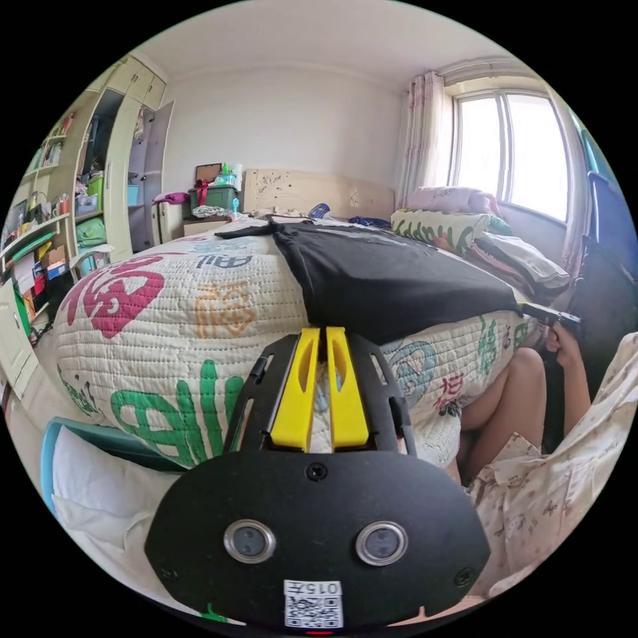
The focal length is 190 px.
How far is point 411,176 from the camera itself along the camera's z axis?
1.958m

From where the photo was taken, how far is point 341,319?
19.7 cm

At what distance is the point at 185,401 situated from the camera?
0.151 meters

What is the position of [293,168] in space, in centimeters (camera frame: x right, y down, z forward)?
(-44.3, -225.4, 209.9)

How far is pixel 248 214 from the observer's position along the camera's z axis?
76.88 inches

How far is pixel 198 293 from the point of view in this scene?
0.675 feet

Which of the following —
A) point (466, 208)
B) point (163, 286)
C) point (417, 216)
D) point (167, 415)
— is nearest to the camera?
point (167, 415)

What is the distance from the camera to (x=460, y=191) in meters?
1.028

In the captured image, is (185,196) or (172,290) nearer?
(172,290)

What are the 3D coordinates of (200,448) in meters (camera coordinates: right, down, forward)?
(-0.129, 0.128, 0.143)

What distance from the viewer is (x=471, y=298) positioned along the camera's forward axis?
0.237 meters

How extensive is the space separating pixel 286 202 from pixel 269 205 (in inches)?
9.76

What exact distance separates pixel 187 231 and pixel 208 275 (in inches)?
87.26

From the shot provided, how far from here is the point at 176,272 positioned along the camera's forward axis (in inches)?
8.39

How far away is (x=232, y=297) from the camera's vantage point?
21.5 cm

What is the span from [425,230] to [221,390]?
1.740 m

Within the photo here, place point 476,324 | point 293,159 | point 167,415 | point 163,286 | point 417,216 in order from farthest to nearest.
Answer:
1. point 293,159
2. point 417,216
3. point 476,324
4. point 163,286
5. point 167,415

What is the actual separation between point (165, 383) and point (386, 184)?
353.3 cm

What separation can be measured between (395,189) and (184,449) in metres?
3.568

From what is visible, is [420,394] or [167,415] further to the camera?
[420,394]

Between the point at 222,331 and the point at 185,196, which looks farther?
the point at 185,196

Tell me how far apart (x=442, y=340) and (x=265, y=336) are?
24.7cm

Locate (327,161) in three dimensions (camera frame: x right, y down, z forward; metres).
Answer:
(0.045, -2.436, 2.131)
